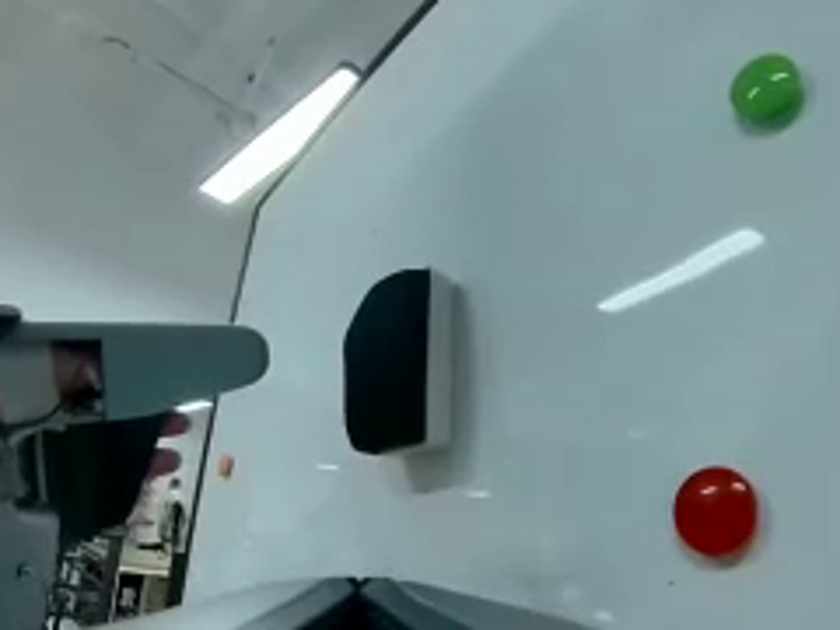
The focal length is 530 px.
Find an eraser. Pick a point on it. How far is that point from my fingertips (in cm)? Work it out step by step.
Where the fingertips would meet: at (325, 568), depth ≈ 10.7 cm
Eraser: at (393, 358), depth ≈ 30.5 cm
Ahead = object depth − fingertip depth = 30.5 − 10.7 = 19.8 cm
Right of the fingertips ≈ 2.8 cm
Down from the fingertips ≈ -3.0 cm
Straight-line distance = √(ahead² + right² + down²) = √(19.8² + 2.8² + (-3.0)²) = 20.2 cm
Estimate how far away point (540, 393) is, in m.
0.246
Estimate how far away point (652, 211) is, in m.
0.216
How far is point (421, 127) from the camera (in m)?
0.438
